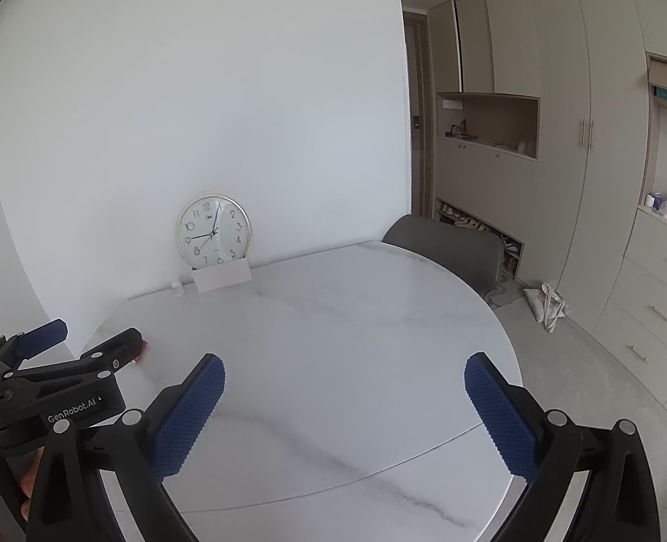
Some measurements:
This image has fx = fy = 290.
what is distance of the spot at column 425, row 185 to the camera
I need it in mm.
2779 mm
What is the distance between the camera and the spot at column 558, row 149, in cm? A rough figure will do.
125 cm
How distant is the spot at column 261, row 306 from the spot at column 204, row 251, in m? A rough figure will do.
0.27 m
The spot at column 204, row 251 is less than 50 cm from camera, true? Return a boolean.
False
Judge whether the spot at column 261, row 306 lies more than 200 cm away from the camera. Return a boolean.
False
